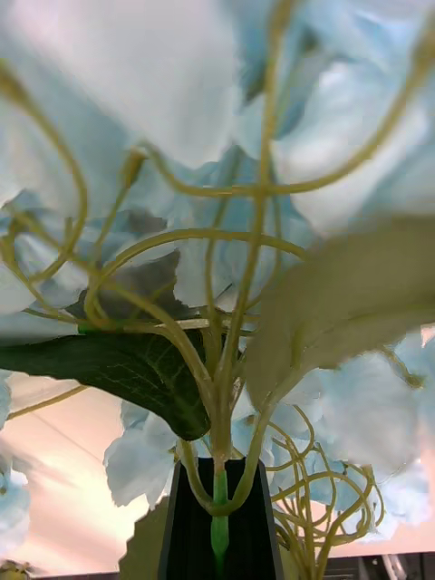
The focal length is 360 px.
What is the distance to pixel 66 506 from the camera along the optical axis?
32.2 centimetres

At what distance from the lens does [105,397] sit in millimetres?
207

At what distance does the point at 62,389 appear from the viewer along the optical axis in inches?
8.08

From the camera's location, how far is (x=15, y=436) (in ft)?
0.82

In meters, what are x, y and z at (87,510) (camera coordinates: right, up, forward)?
(-0.115, -0.202, 0.324)

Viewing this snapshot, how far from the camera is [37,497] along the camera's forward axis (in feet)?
1.04

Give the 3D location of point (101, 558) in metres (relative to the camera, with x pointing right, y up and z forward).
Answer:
(-0.132, -0.316, 0.416)

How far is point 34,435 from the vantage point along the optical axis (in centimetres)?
24.5

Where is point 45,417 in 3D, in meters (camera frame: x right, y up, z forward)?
(-0.108, -0.081, 0.228)

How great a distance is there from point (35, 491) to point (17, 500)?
0.05 meters

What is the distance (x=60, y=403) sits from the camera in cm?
21.6

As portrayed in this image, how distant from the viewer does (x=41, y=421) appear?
23.2 centimetres

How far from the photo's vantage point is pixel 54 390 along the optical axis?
207 millimetres
